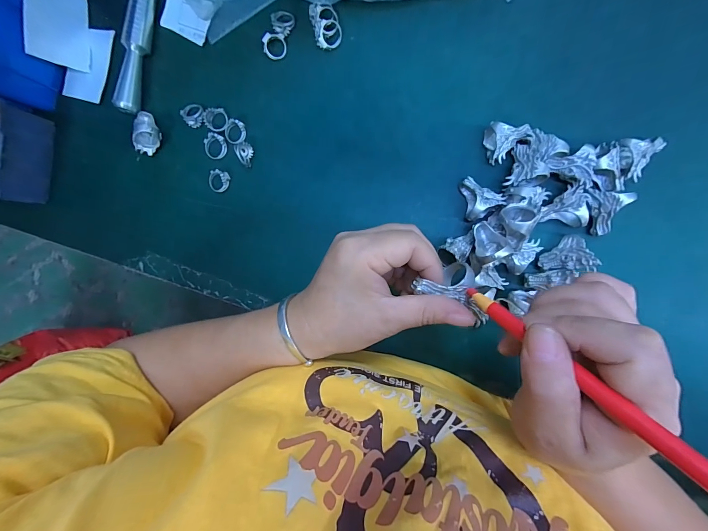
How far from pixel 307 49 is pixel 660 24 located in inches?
11.75

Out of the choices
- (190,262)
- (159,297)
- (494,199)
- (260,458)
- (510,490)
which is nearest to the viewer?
(260,458)

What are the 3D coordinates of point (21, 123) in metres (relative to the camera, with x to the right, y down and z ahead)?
(-0.319, -0.136, 0.299)

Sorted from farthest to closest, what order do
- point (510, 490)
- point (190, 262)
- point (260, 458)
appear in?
point (190, 262) → point (510, 490) → point (260, 458)

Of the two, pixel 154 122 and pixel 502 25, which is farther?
pixel 154 122

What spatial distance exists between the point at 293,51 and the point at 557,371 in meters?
0.330

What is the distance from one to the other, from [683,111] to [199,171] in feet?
1.400

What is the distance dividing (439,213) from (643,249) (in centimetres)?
16.9

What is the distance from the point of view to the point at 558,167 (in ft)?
0.829

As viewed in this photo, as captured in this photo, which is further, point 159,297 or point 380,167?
point 159,297

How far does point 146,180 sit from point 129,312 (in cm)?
114.3

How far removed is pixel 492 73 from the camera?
0.271m

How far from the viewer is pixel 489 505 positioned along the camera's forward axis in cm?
16.2

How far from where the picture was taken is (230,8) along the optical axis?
0.969 ft

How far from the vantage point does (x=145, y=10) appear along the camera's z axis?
29.8 centimetres

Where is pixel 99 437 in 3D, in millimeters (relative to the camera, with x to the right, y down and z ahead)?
(-122, 83, 150)

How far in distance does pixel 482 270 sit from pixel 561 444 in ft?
0.459

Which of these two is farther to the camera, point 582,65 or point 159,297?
point 159,297

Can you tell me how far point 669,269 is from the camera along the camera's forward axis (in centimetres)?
25.9

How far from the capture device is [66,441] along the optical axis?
0.452ft

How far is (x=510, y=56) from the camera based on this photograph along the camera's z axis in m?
0.269

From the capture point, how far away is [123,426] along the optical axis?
17.4cm

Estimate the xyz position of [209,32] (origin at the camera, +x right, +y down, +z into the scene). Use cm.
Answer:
(-14.0, -22.6, 30.2)
